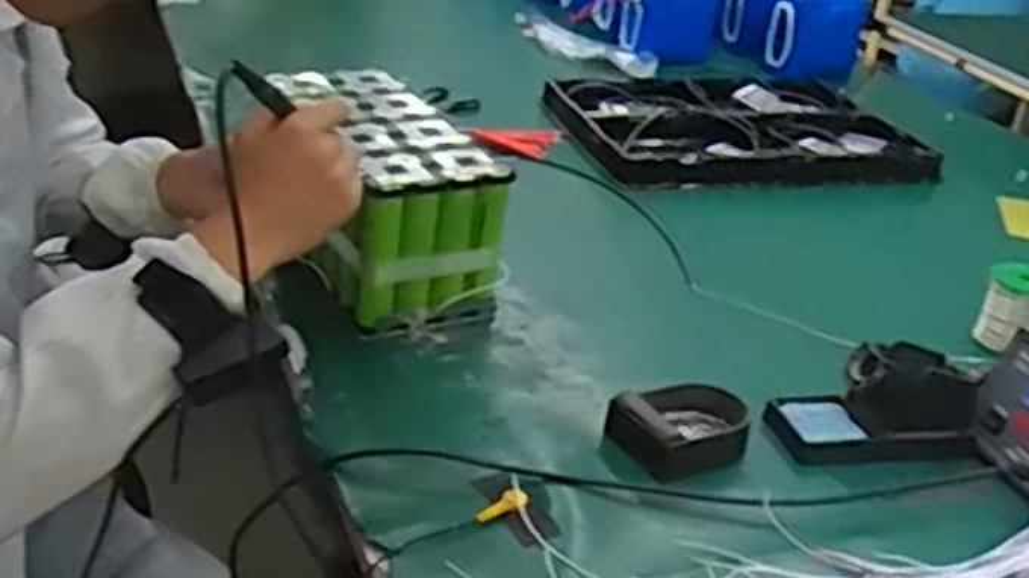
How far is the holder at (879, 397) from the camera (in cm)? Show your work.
Edges: (763, 411), (976, 401)
Physical size ≈ 16.8 cm
Size in the image = √((976 - 763)² + (411 - 401)²) = 213 px
Focal length ≈ 1080 px
Depth = focal length × physical size / size in the image = 1080 × 16.8 / 213 = 85.2 cm
